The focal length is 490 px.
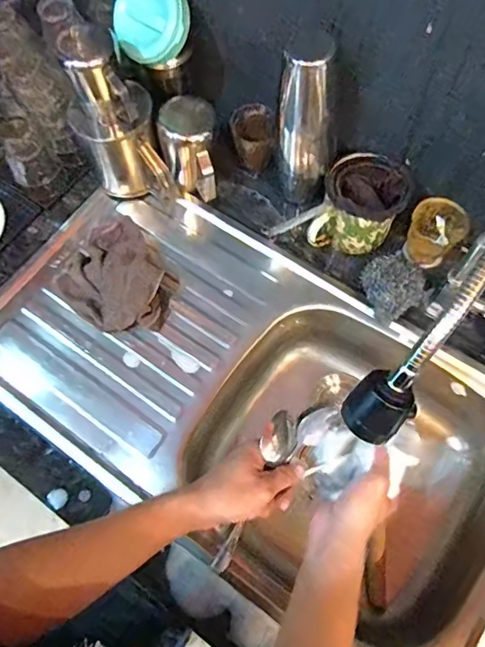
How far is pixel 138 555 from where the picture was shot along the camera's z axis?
0.441 meters

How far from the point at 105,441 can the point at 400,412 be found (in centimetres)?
39.1

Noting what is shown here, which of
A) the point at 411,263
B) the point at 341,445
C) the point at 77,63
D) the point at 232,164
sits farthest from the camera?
the point at 232,164

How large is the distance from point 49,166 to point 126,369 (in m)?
0.336

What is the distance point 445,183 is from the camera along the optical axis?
0.611 meters

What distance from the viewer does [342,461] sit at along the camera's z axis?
52.3cm

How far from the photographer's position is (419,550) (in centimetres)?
65.9

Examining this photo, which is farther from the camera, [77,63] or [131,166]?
[131,166]

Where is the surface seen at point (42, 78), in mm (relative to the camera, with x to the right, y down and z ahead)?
(-271, -331, 663)

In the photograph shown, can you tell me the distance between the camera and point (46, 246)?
735 millimetres

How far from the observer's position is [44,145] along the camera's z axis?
71.8cm

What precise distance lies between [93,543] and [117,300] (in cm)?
32.2

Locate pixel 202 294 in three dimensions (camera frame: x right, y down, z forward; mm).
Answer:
(-57, -41, 699)

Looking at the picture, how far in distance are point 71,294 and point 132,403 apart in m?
0.177

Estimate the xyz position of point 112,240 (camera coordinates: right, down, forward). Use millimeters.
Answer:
(-189, -120, 714)

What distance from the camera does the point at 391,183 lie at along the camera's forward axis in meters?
0.678

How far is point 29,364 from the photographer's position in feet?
2.185

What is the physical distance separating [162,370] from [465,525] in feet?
1.489

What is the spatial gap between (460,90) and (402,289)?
0.777 feet

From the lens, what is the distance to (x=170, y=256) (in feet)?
2.325

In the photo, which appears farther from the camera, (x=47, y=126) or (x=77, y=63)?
(x=47, y=126)

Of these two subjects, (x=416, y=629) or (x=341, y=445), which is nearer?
(x=341, y=445)

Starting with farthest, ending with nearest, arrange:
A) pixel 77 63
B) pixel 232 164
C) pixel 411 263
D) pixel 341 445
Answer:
pixel 232 164
pixel 411 263
pixel 77 63
pixel 341 445
